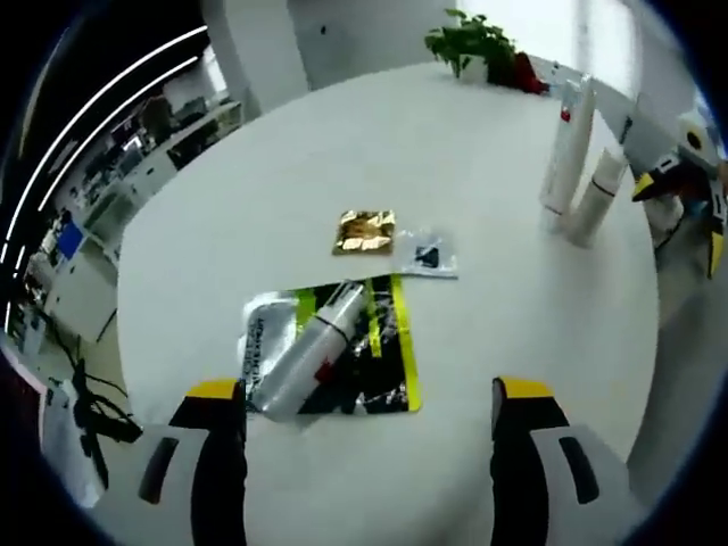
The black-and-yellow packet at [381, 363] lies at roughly 175 mm from the camera.
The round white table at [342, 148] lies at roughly 395 mm from the camera.
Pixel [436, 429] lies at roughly 141 mm from the camera.
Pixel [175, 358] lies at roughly 201 mm from the camera.
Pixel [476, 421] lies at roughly 138 mm from the camera.
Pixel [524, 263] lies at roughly 205 mm from the camera.
